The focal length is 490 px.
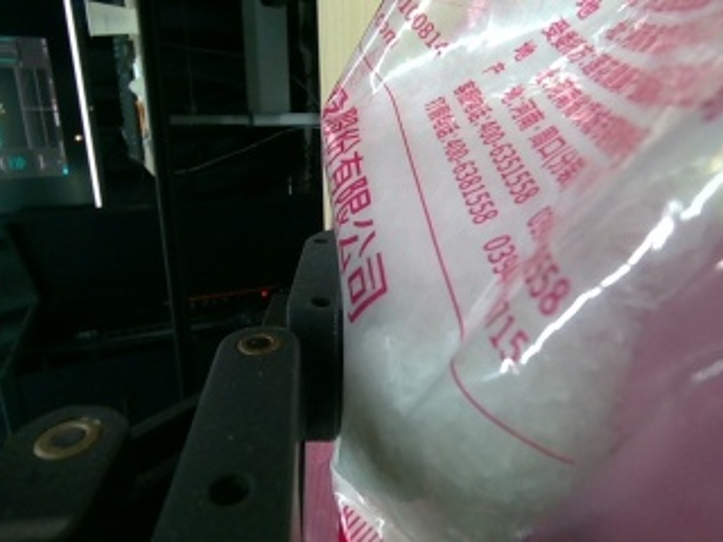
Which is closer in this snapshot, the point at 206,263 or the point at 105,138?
the point at 105,138

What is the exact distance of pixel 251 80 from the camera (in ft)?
4.815

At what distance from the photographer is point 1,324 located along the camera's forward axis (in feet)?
6.033

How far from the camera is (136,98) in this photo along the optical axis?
1245 mm

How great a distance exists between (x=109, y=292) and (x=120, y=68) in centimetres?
85.5

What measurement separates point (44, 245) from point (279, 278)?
2.584ft

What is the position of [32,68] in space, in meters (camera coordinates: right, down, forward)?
(-0.875, -0.539, 1.321)

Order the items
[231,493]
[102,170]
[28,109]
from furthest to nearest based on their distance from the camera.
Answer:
[102,170] > [28,109] > [231,493]

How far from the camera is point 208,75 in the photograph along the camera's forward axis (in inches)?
60.76

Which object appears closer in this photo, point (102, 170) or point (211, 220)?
point (102, 170)

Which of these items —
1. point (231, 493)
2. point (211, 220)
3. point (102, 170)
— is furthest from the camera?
point (211, 220)

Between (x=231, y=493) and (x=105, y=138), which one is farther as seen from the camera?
(x=105, y=138)

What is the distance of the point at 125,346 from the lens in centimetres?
161.5

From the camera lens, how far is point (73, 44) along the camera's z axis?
132.4cm

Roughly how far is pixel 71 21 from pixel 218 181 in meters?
0.626

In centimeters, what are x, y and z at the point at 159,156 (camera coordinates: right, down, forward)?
(-42.6, -24.1, 104.5)

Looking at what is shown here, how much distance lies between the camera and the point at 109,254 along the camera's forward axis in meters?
1.692

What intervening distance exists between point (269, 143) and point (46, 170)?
70.2cm

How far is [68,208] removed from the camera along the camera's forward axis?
1484mm

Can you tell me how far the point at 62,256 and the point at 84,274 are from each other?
0.098 m

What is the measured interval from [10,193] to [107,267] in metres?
0.398

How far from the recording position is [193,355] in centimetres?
130.4

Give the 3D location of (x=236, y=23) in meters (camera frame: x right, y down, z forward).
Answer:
(-0.403, -0.798, 1.586)
